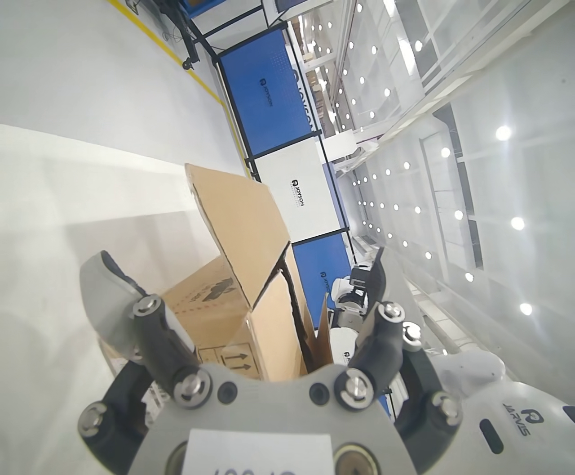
Pick the farther one: the spot at (411, 203) or the spot at (67, 106). Answer: the spot at (411, 203)
Pick the farther one: the spot at (87, 148) or the box at pixel (243, 252). Answer: the spot at (87, 148)
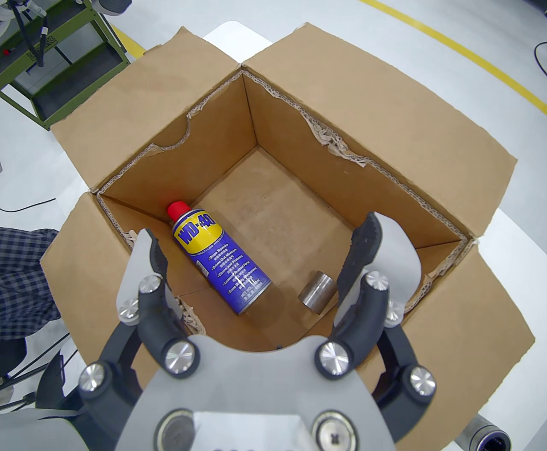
Pick the farther one: the spot at (194, 275) or the spot at (48, 98). Answer: the spot at (48, 98)
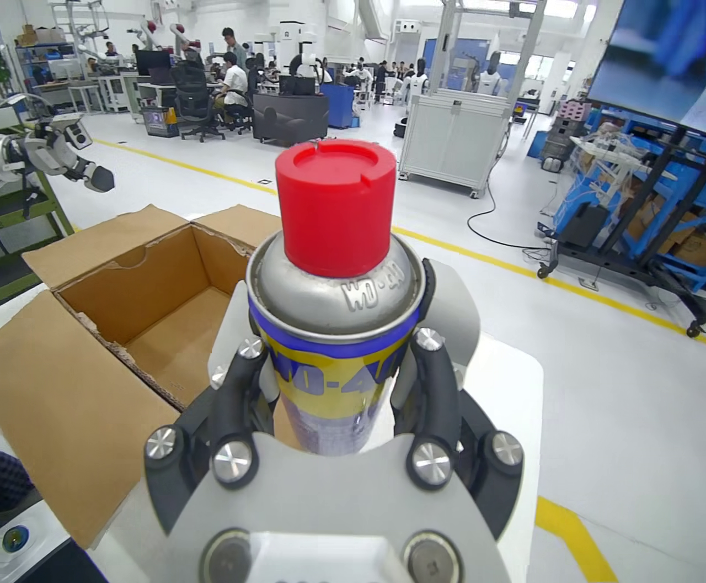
Pick the farther one: the box at pixel (67, 353) or the spot at (311, 254). Answer: the box at pixel (67, 353)
